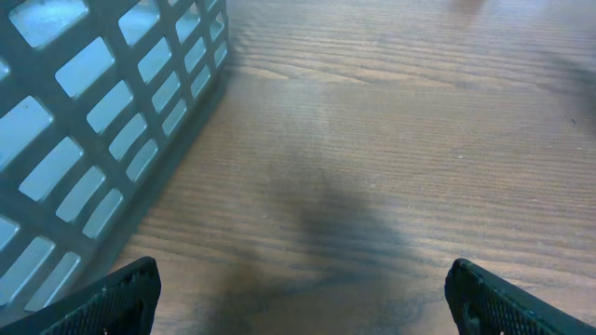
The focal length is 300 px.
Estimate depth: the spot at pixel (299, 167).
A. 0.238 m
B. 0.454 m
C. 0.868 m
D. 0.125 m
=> A.
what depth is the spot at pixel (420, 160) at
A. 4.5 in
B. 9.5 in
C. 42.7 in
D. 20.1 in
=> B.
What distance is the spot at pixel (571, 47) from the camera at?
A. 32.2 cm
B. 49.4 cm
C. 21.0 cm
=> A.
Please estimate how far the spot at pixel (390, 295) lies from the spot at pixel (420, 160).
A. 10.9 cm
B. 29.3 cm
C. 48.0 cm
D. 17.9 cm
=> A.
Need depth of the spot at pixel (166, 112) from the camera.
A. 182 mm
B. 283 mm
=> A.
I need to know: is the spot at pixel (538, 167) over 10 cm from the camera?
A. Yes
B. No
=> A.
